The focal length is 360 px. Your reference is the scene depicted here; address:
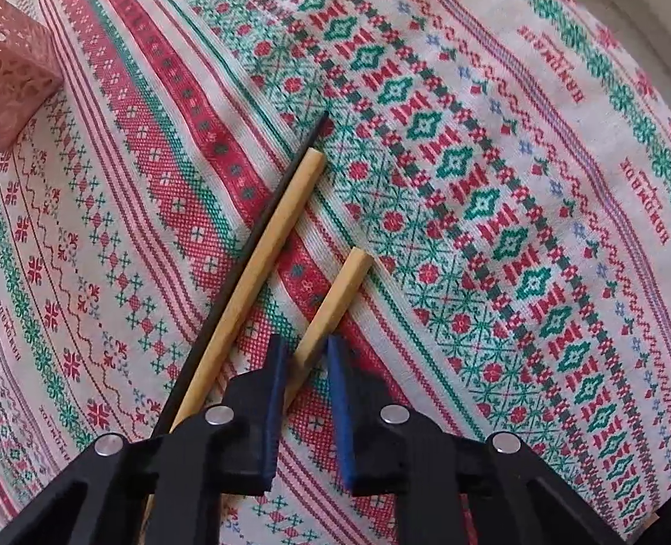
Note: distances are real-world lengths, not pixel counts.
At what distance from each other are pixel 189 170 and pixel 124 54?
3.47 inches

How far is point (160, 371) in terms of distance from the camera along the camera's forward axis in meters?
0.136

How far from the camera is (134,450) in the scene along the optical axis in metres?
0.065

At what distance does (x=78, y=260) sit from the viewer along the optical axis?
142mm

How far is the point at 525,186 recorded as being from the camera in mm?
117

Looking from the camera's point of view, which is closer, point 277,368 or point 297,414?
point 277,368

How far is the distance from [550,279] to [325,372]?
0.091 m

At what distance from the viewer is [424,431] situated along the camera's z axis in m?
0.075

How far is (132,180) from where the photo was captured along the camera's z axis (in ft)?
0.450

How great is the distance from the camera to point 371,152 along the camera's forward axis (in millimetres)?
123

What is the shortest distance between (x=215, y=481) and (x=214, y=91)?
0.139m

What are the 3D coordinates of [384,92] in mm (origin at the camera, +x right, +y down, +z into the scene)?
(20, -67, 123)

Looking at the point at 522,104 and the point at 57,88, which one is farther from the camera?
the point at 57,88

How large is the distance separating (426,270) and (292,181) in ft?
0.183

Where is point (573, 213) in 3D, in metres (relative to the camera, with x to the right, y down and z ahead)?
(0.091, -0.021, 0.115)

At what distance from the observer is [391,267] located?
12.5cm

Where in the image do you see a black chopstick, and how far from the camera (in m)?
(279, 188), 0.126 m

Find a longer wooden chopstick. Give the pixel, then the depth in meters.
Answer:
[267, 246], 0.124 meters
